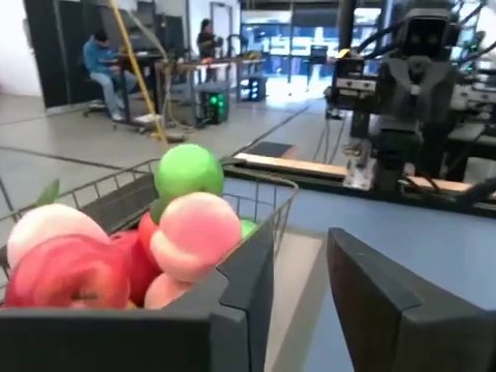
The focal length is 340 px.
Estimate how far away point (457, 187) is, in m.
0.689
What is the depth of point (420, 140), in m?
0.602
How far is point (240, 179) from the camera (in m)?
0.736
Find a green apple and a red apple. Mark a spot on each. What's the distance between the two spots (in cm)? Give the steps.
Green apple: at (188, 174), depth: about 36.7 cm
Red apple: at (69, 274), depth: about 23.4 cm
Difference in the image plane: about 9.3 cm
Depth difference = 36.7 - 23.4 = 13.3 cm
Total distance = sqrt(difference in the image plane^2 + depth difference^2) = sqrt(9.3^2 + 13.3^2) = 16.2 cm
